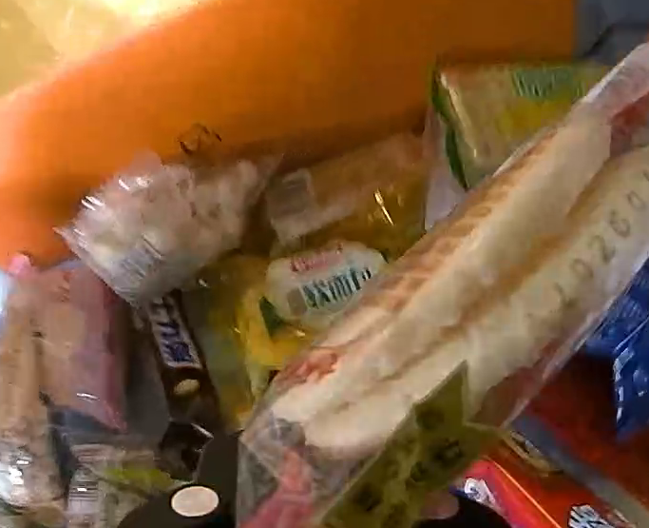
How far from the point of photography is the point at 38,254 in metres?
0.30

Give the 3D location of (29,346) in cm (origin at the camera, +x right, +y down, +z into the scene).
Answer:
(-13.3, 3.9, 24.0)

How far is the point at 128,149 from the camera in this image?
0.24 metres

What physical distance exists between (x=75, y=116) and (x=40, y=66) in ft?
0.70

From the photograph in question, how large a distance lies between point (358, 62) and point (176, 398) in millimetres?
150

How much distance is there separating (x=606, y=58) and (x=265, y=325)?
0.21 meters

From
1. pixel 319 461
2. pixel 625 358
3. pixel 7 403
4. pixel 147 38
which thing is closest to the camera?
pixel 319 461

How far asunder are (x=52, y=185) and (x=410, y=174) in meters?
0.17

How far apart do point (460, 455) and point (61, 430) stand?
21.6cm

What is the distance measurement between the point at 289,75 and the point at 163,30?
5.3 cm

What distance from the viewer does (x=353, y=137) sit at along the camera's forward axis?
257 millimetres

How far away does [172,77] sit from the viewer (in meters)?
0.21

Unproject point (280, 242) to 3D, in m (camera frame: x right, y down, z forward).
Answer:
(-0.018, -0.009, 0.239)

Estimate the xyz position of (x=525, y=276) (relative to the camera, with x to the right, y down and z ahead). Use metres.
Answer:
(0.023, 0.002, 0.065)

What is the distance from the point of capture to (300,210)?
0.806ft

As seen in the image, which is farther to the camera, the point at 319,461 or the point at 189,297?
the point at 189,297

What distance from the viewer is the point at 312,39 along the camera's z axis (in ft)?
0.68

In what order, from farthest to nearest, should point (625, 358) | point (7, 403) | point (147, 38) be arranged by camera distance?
point (7, 403), point (147, 38), point (625, 358)

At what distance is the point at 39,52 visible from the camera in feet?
1.25

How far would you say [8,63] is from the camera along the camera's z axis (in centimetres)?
34.6

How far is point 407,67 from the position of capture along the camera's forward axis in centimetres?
22.5

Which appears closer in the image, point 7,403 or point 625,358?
point 625,358

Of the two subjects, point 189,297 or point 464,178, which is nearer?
point 464,178
